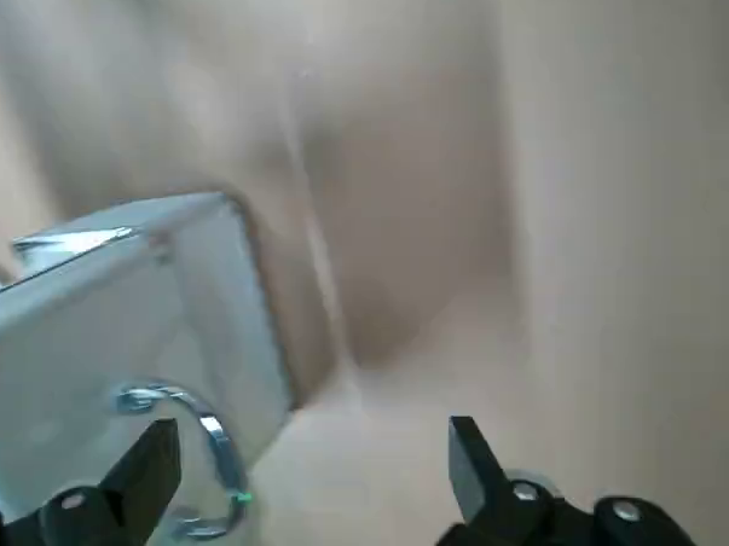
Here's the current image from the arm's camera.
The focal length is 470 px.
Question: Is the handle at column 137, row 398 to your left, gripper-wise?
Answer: Yep

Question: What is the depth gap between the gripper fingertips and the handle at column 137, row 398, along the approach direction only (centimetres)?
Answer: 14.1 cm

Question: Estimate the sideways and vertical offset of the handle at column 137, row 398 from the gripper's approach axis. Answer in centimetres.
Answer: 12.6 cm to the left, 5.3 cm down

